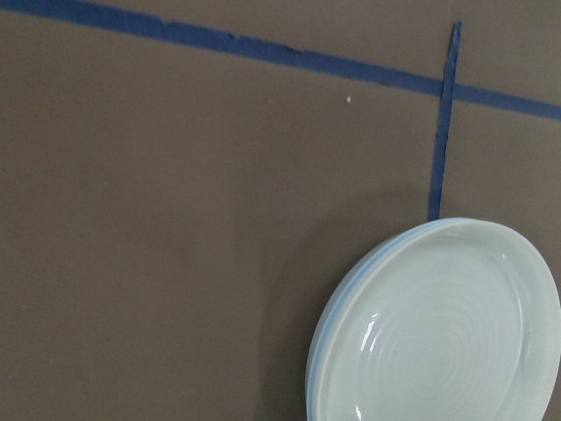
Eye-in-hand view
Prompt: How far into the scene is the pale-blue plate near <323, 351>, counting from the camera? In centimeters, please. Round it. Use a full sentence. Write "absent" for anything that's not in the picture.
Response: The pale-blue plate near <323, 351> sits 22 cm from the camera.

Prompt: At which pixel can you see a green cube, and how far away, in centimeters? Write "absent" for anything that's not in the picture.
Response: absent

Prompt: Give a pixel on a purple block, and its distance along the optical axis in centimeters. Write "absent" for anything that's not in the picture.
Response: absent

Prompt: Distance, the point at <388, 231> to the point at <354, 118>? In centimeters, please. Round it. Use a full sentence.
Response: The point at <354, 118> lies at a distance from the point at <388, 231> of about 7 cm.

Prompt: i need the depth for the white plate near <447, 325>
In centimeters, please. Round it. Use a full sentence. Write "absent" for anything that's not in the picture.
Response: Looking through the camera, the white plate near <447, 325> is about 26 cm away.

